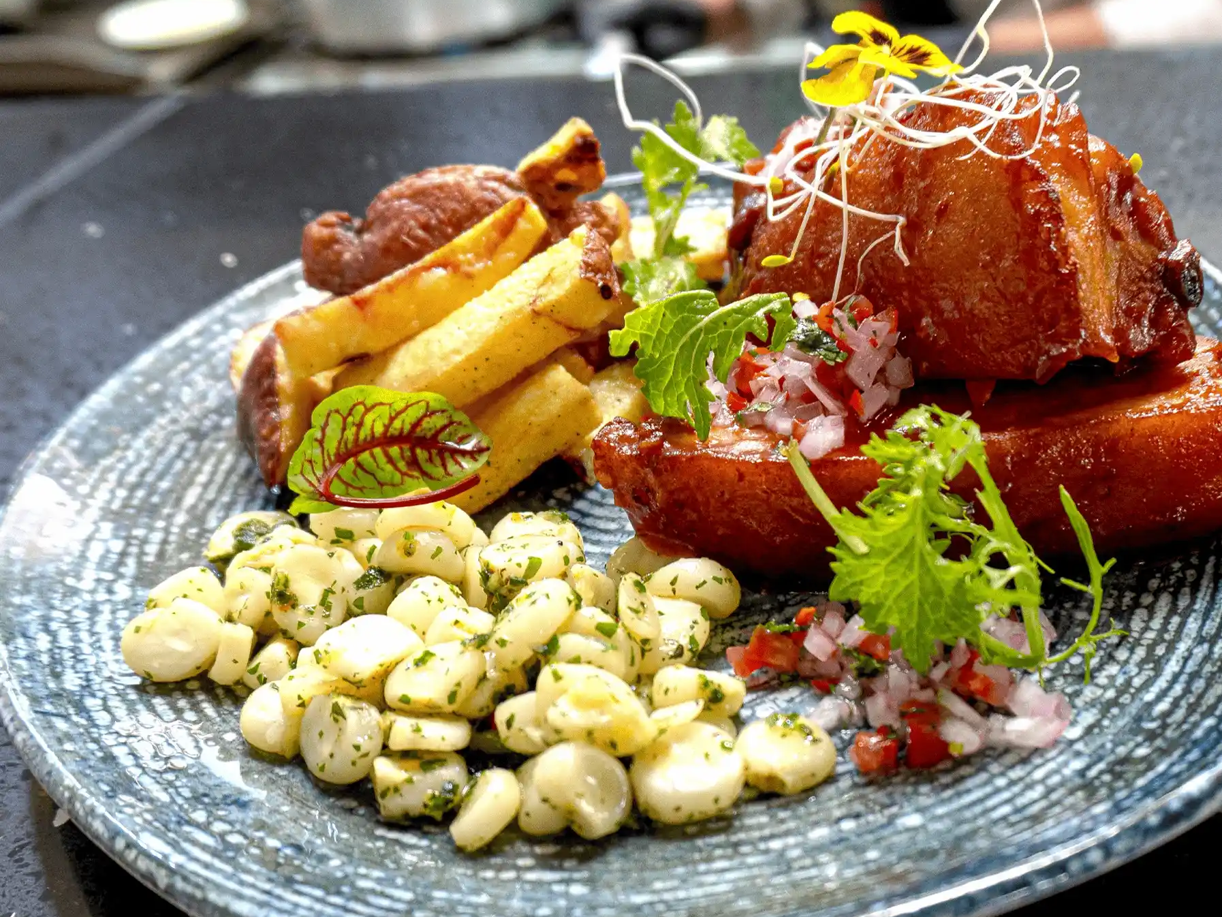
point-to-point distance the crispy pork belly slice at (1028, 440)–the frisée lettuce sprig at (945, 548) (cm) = 3.1
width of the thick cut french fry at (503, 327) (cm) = 1.9
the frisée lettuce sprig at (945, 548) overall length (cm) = 7.0
